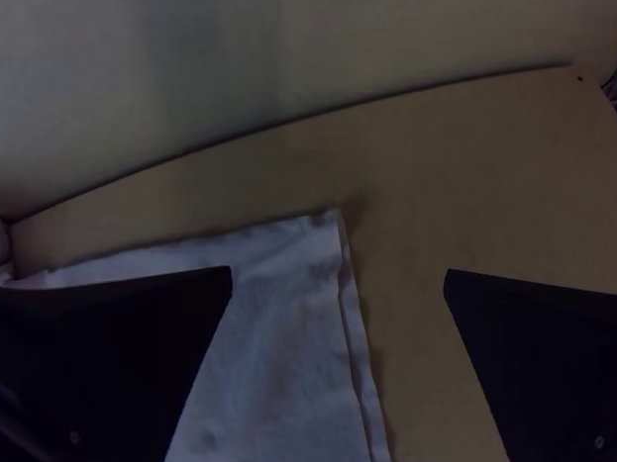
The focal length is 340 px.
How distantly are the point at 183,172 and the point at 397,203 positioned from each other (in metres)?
0.190

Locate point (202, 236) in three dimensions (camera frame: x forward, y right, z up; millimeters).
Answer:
(270, -87, -6)

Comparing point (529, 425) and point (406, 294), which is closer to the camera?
point (529, 425)

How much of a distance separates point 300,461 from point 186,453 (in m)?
0.091

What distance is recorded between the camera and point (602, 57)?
0.800 ft

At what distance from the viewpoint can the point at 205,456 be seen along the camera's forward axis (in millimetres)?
210

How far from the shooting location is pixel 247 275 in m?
0.250

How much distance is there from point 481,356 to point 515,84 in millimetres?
278

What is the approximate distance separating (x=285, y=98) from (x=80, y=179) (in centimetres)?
26.1

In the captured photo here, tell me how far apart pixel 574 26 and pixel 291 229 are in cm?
33.3

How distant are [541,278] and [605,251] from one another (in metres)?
0.067

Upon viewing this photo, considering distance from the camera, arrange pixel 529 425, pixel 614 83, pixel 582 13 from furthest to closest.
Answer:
pixel 614 83
pixel 582 13
pixel 529 425

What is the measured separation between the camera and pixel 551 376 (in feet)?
0.170

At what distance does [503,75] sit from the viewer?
0.256 meters

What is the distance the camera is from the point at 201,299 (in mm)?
91

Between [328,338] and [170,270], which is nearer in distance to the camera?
[328,338]

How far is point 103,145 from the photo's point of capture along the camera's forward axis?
293mm

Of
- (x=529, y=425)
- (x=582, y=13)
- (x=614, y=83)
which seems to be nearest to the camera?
(x=529, y=425)

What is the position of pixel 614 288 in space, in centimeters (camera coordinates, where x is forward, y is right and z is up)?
(18.0, 23.1, -5.4)

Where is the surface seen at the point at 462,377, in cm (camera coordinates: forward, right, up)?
(19.6, 9.9, -10.1)

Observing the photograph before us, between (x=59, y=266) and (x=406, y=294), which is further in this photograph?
(x=59, y=266)

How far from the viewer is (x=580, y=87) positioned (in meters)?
0.233

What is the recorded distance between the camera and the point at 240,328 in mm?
238
